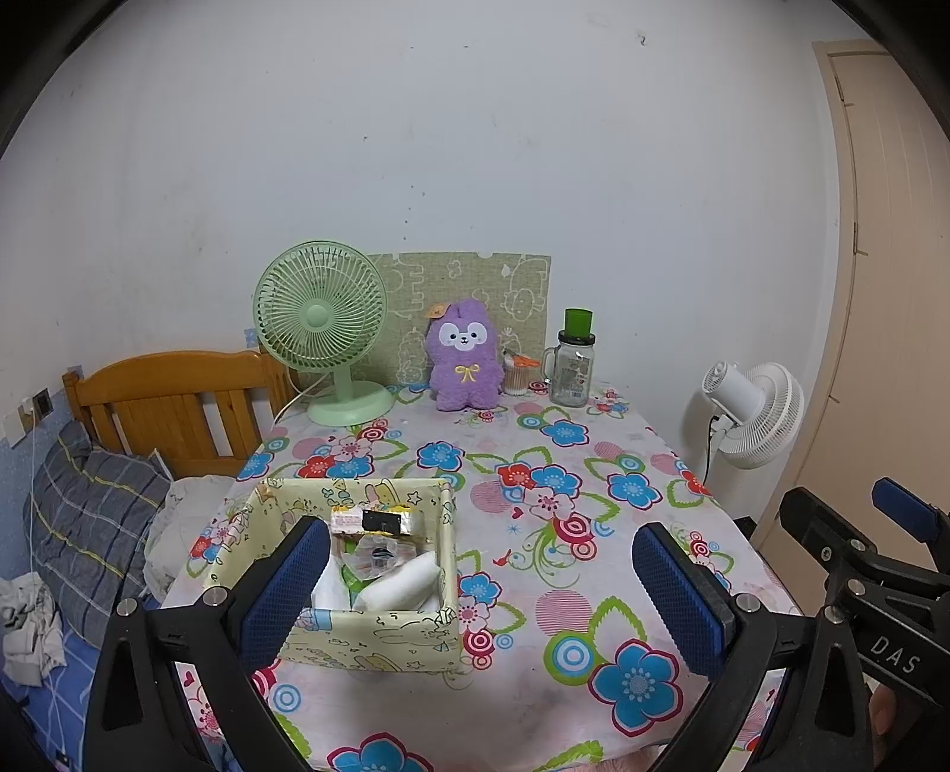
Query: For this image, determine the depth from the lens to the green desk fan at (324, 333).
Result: 50.6 cm
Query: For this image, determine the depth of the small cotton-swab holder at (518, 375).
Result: 72.7 cm
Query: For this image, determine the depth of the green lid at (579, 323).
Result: 64.0 cm
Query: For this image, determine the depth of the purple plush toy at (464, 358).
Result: 66.3 cm
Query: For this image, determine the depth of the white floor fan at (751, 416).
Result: 70.3 cm
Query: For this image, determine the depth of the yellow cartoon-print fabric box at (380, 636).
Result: 20.8 cm
